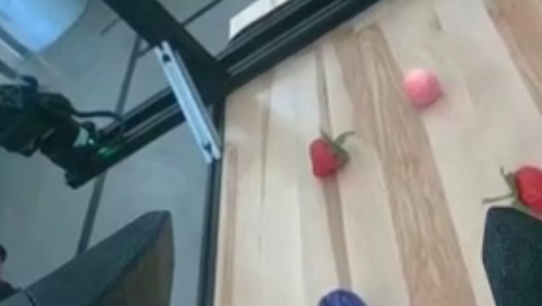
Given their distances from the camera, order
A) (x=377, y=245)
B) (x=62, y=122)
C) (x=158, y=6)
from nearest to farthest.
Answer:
(x=377, y=245)
(x=158, y=6)
(x=62, y=122)

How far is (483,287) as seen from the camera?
416 millimetres

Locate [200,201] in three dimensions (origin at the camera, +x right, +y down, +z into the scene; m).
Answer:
(-0.076, 0.052, 0.683)

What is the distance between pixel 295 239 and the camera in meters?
0.556

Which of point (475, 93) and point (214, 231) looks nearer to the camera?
point (475, 93)

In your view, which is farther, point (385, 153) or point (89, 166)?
point (89, 166)

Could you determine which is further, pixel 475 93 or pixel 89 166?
pixel 89 166

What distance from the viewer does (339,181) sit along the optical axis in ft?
1.852

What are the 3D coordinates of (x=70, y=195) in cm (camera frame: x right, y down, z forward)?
(-91.3, 19.0, 285.0)

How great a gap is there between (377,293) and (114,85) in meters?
2.981

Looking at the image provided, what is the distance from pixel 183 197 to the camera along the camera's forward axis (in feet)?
2.338

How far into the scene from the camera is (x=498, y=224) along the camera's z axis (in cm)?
10.2

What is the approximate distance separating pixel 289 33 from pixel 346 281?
1.154ft

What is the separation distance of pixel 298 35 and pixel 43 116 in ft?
1.148

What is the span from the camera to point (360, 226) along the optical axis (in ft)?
1.693

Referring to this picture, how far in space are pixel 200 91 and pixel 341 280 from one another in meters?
0.347

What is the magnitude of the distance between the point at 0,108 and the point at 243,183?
12.94 inches

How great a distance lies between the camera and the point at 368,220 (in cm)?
51.6

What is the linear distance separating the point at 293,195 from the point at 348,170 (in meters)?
0.062

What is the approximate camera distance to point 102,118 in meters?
0.906

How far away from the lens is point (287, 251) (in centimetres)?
55.3

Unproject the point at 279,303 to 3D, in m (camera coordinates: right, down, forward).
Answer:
(0.007, 0.123, 0.523)

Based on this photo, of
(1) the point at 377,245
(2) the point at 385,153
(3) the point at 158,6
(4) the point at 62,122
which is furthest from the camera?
(4) the point at 62,122
